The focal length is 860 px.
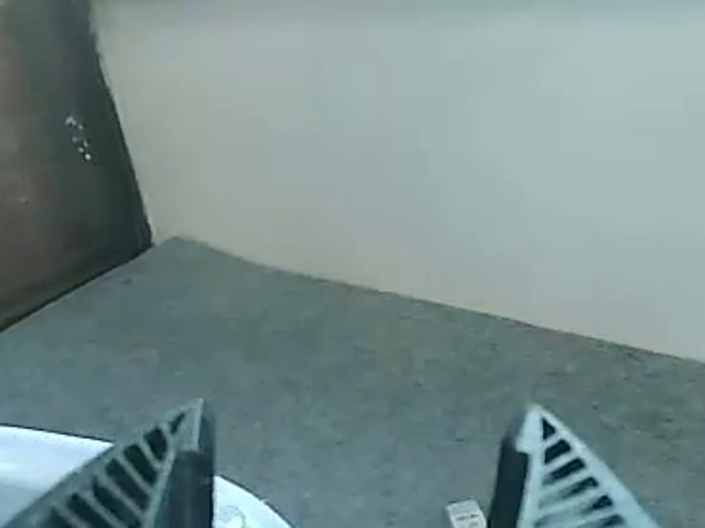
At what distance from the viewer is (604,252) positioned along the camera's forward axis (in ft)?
1.857

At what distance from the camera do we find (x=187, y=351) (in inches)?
24.60

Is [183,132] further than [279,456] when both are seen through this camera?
Yes

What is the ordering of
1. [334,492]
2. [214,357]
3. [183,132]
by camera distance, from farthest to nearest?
[183,132]
[214,357]
[334,492]

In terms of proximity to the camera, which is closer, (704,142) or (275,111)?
(704,142)

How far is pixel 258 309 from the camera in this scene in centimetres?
66.9

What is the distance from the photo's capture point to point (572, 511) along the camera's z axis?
100 mm

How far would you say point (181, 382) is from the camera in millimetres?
591

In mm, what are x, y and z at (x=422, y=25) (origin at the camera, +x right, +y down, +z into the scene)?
(47, -162, 589)

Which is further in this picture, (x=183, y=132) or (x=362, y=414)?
(x=183, y=132)

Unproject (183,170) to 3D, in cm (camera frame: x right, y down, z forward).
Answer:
(-16.4, -9.1, 82.6)

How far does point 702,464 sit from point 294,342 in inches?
10.87

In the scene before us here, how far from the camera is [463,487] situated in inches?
18.13

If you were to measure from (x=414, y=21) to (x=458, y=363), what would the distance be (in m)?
0.232

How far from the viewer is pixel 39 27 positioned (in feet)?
2.488

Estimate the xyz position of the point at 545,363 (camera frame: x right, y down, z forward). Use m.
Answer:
(0.121, 0.062, 0.553)

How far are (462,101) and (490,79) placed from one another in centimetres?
2.8

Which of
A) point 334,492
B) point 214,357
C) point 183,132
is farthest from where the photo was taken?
point 183,132

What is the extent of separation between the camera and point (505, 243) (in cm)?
61.2

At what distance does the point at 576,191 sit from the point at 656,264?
0.066 metres

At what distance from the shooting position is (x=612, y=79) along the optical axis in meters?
0.521

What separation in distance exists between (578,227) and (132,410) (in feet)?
1.043
